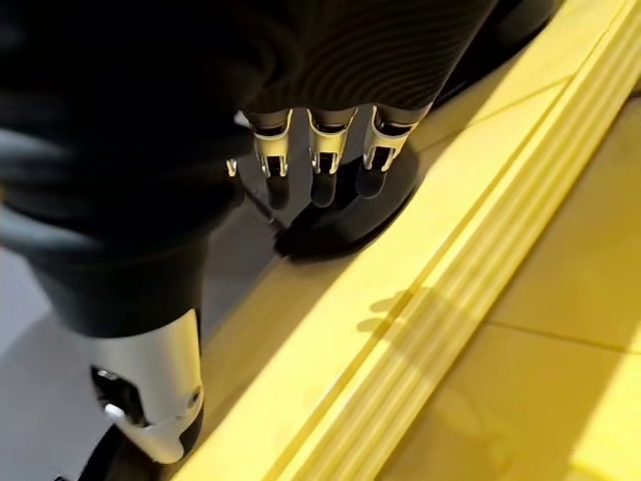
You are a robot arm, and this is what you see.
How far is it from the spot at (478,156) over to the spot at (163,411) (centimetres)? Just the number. 30.6
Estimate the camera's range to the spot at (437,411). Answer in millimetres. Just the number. 209
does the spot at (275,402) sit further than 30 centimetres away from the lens No.
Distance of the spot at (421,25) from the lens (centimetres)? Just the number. 6.6
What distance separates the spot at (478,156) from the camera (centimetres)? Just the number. 28.3
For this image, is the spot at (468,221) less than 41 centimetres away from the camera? Yes.
